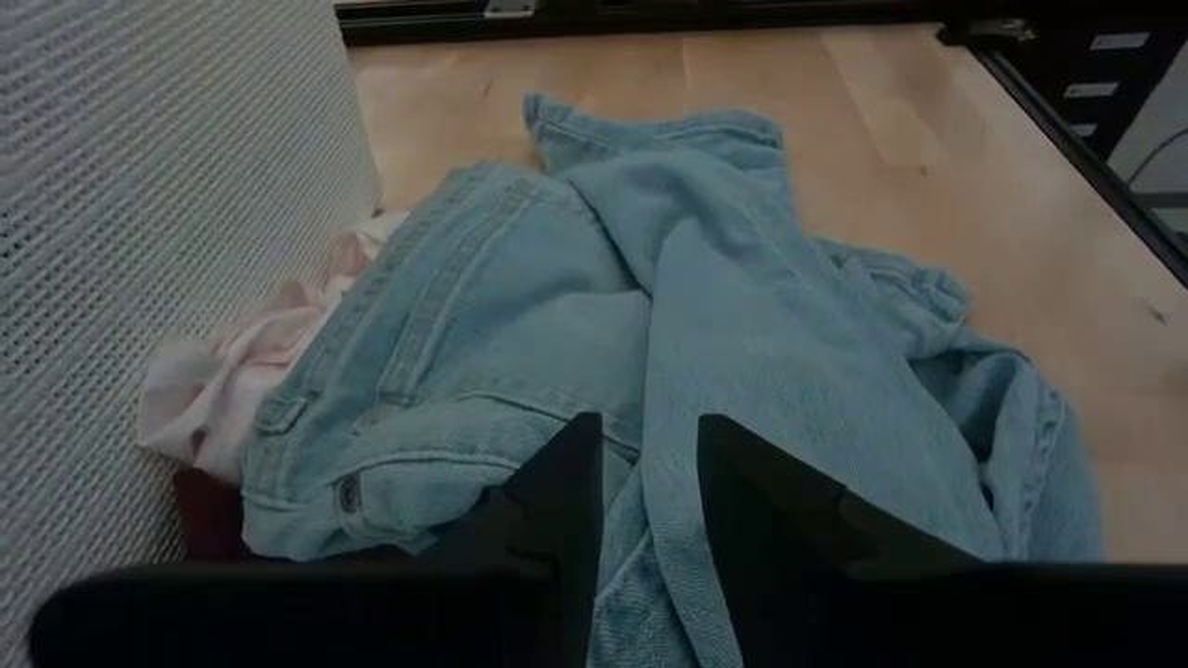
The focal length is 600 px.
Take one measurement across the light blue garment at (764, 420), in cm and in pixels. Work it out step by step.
Actual size ≈ 26.8 cm
Endpoints: (356, 283), (1099, 532)
Size in pixels = sqrt((1099 - 356)^2 + (532 - 283)^2) = 784 px
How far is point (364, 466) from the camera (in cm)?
16.5
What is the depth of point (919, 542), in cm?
6.2
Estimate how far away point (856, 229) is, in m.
0.357
